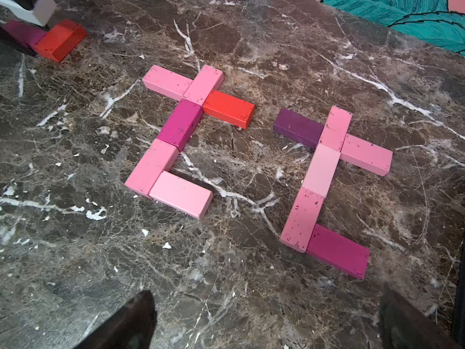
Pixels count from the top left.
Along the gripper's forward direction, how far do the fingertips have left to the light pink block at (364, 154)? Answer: 0.193 m
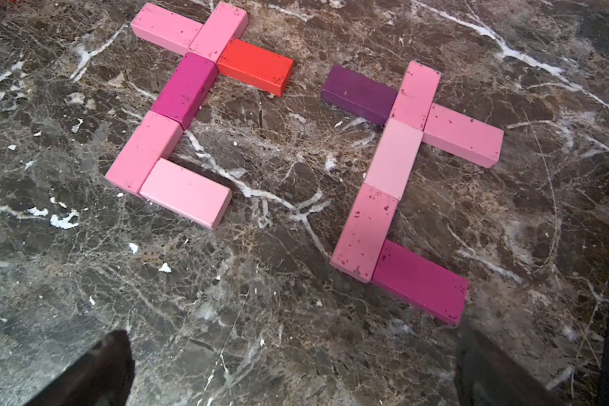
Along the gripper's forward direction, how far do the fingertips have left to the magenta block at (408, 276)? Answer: 0.102 m
